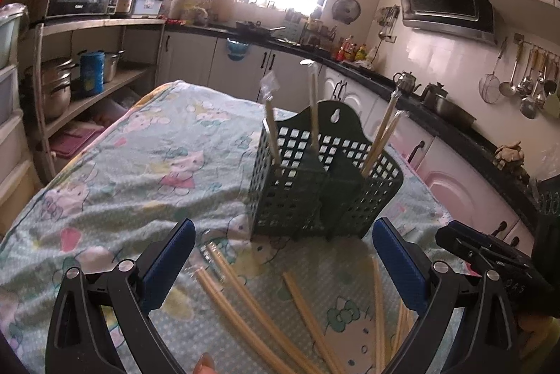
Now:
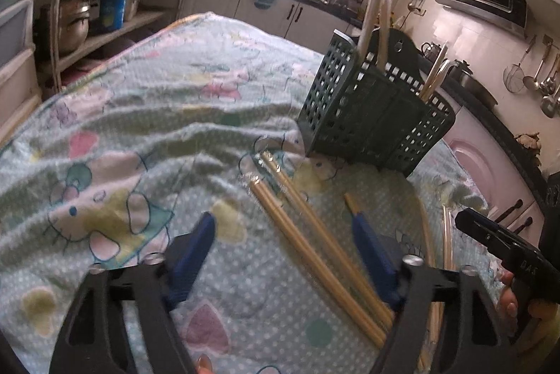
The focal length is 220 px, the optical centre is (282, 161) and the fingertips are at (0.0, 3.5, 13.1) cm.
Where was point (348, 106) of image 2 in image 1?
[277, 198]
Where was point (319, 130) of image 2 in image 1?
[256, 218]
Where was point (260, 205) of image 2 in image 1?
[204, 290]
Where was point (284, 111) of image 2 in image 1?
[233, 195]
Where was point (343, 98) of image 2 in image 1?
[269, 193]
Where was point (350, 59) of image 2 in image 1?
[268, 159]
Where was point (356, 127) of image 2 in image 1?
[292, 211]
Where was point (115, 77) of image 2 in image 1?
[89, 170]
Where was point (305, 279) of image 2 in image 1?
[240, 346]
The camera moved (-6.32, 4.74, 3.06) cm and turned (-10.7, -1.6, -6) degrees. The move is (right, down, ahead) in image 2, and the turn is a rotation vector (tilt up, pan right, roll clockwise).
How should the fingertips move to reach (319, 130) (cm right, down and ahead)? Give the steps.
Match in image 1: (256, 218)
Lens distortion: small
Without the rotation = (256, 218) rotated by (10.7, 1.6, 6) degrees = (259, 173)
Shift in x = 259 - 319 = -60 px
Pixels from centre = 259 - 282 = -23 px
Depth = (focal length × move right - pixels from centre × move ahead) / shift = (220 × (-6.32) - (-23) × 3.06) / (-60) = (-1390.4 - (-70.38)) / (-60) = -1320.02 / (-60) = 22.0 cm
Right of the camera = (x - centre x) × depth / focal length = (319 - 282) × 22.0 / 220 = 3.7 cm
Down from the camera = (y - centre y) × depth / focal length = (130 - 161) × 22.0 / 220 = -3.1 cm
Offset = (right, down, depth) - fingertips = (3.7, -3.1, 22.0) - (0.0, 3.5, 13.1) = (3.7, -6.6, 8.9) cm
Between the fingers? no
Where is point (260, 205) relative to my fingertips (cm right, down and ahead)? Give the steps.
Match in image 1: (204, 290)
Lens distortion: too large to triangulate
Depth ≈ 16.3 cm
Right of the camera = (x - centre x) × depth / focal length = (260 - 282) × 16.3 / 220 = -1.6 cm
Down from the camera = (y - centre y) × depth / focal length = (205 - 161) × 16.3 / 220 = 3.3 cm
Offset = (right, down, depth) - fingertips = (-1.6, 3.3, 16.3) - (0.0, 3.5, 13.1) = (-1.6, -0.2, 3.2) cm
Between the fingers? no
